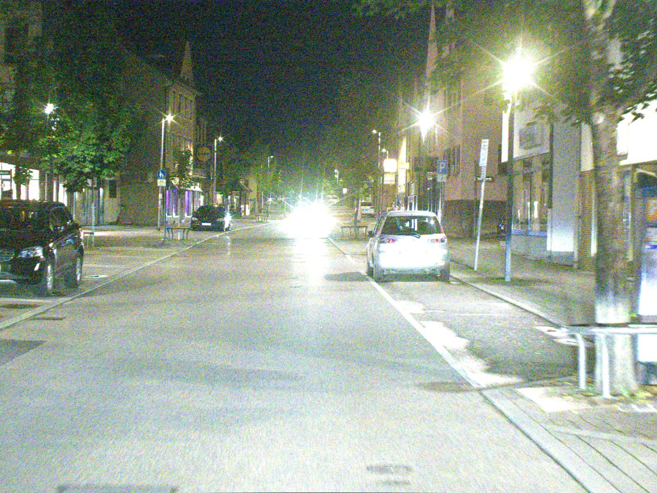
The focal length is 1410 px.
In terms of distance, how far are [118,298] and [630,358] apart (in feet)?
47.8

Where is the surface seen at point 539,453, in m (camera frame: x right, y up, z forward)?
(1.41, -1.37, 9.39)

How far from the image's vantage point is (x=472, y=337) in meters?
17.8

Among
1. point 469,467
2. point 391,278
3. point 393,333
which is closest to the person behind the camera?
point 469,467

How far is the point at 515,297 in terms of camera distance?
24.7 metres

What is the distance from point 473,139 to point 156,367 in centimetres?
4609

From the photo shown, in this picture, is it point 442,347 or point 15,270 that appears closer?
point 442,347

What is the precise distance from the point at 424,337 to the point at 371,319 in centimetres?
271

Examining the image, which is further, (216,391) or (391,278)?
(391,278)

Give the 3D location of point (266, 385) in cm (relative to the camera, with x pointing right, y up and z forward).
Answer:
(-57, -127, 1301)

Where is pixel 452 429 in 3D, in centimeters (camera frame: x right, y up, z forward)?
(92, -136, 1050)

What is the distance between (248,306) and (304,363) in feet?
26.9

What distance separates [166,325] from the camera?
19.4m

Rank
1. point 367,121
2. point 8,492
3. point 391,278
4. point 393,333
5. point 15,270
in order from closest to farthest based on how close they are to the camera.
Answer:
1. point 8,492
2. point 393,333
3. point 15,270
4. point 391,278
5. point 367,121

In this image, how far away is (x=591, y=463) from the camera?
885 cm

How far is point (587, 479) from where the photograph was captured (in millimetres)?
8293

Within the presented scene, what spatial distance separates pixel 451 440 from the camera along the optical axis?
32.9ft

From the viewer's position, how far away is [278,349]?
16.3 m

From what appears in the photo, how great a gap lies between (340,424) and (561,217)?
29.1 metres

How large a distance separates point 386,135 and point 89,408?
54024 mm

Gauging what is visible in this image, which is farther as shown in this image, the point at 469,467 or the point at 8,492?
the point at 469,467

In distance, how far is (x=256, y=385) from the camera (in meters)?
13.1

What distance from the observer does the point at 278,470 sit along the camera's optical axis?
8718mm
